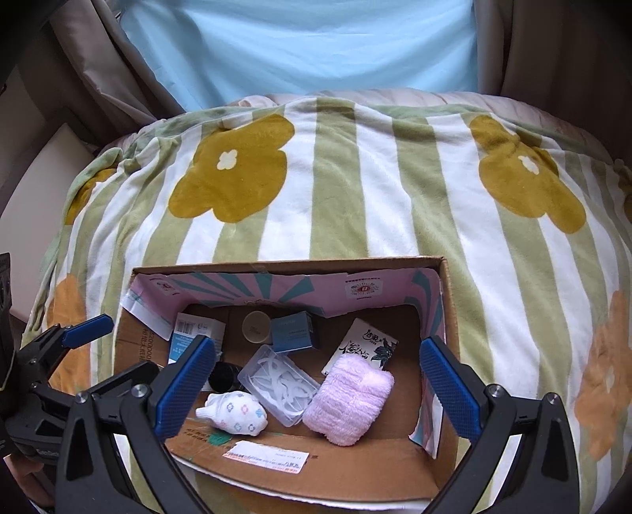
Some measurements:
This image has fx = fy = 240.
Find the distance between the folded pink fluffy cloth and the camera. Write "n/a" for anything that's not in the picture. 14.8 centimeters
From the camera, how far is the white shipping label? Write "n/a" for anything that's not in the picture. 13.1 centimeters
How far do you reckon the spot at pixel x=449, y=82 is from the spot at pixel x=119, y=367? 88.8 centimeters
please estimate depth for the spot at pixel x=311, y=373 20.8 centimeters
